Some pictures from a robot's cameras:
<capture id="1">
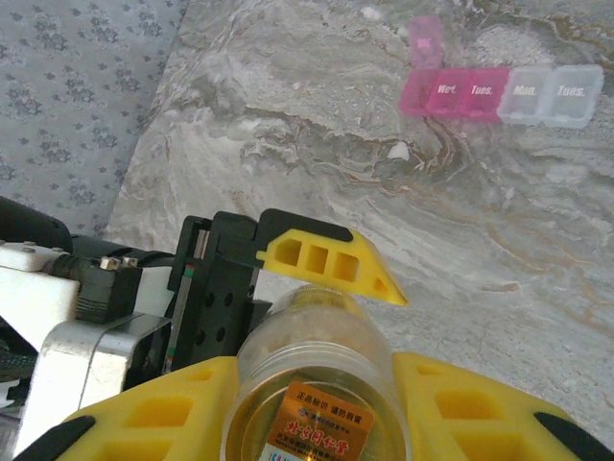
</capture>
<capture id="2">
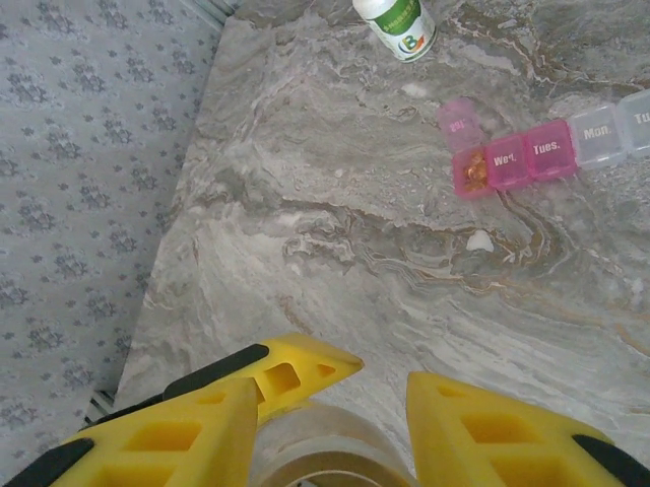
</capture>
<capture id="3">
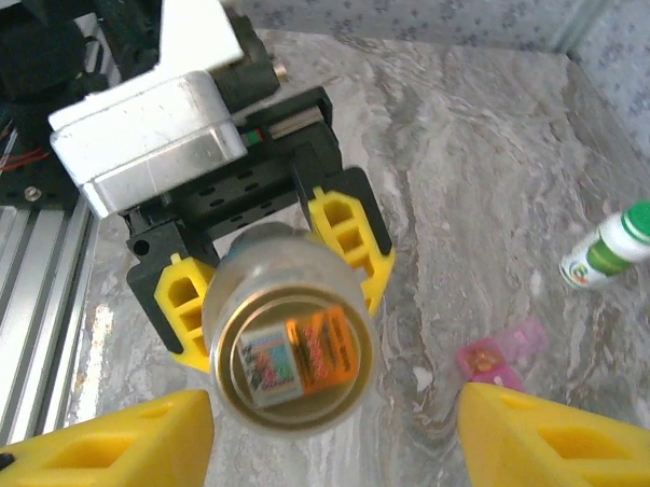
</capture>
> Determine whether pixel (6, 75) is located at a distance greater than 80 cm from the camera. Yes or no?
No
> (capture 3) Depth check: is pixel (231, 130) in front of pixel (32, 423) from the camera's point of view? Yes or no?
Yes
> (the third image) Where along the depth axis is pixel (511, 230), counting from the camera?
Approx. 48.7 cm
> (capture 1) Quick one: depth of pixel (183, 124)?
Approx. 59.5 cm
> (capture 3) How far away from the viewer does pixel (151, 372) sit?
Approx. 34.4 cm
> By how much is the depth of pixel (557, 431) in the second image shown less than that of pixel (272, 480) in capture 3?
25.2 cm
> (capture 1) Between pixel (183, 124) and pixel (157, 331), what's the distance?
Approx. 51.7 cm
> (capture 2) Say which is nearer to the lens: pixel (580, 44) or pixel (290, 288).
Pixel (580, 44)
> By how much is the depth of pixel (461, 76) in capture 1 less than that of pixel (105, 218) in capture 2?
35.5 cm
